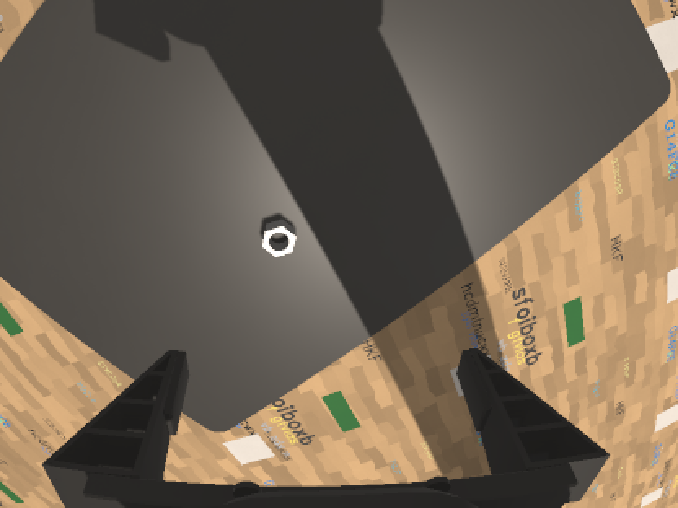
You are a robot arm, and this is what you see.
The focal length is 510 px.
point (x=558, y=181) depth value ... 26.9cm
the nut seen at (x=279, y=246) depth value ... 26.8cm
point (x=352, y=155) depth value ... 25.1cm
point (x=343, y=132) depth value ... 24.4cm
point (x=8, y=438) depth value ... 34.5cm
